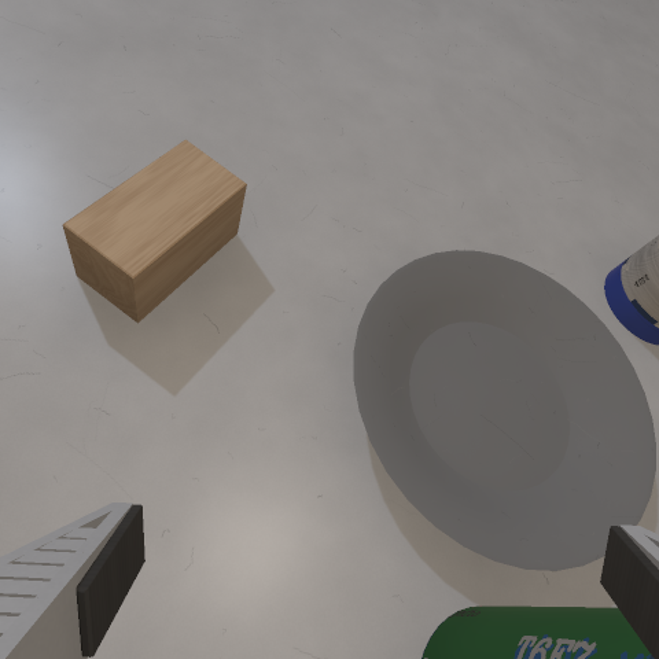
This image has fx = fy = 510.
What's the distance from the claw tips to the block near <155, 229>? Answer in inches. Return JSON. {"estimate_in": 6.8}
I want to touch the surface at <391, 564>. How should I move, in my own frame? Answer in inches. Return JSON. Use signs: + is right and up and forward. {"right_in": 0.7, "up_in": -3.5, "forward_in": 4.3}
How far do I need to slide sideways to line up with the plate near <504, 409>? Answer in inches. Return JSON. Count right as positive. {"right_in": 3.3}
The surface at <423, 100> left of the gripper? Return JSON. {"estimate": false}
How far to the left or right of where the gripper is pointing is the surface at <148, 291>? Answer in inches. Return JSON. Positive means right. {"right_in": -3.7}
